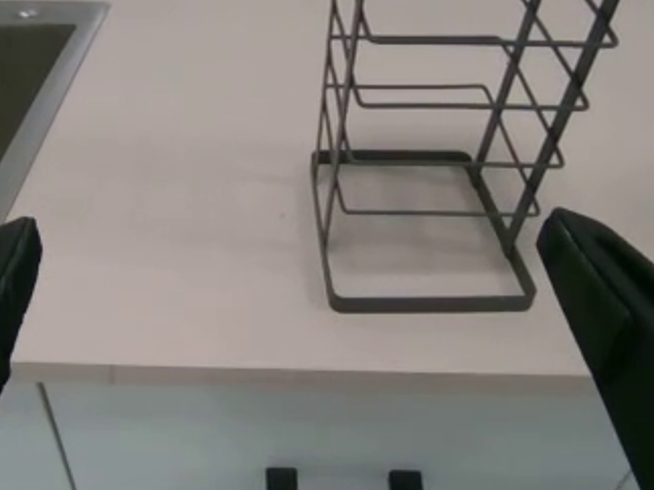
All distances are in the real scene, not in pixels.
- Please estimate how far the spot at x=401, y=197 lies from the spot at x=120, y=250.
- ~7.4 inches
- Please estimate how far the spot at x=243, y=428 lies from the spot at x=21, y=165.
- ~9.8 inches
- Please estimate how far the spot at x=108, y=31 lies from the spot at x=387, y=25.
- ~11.1 inches
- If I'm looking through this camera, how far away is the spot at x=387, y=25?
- About 27.4 inches.
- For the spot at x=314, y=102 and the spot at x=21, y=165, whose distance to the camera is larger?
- I think the spot at x=314, y=102.
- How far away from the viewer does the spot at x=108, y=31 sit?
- Maybe 25.2 inches.
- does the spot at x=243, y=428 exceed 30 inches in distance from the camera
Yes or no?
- no
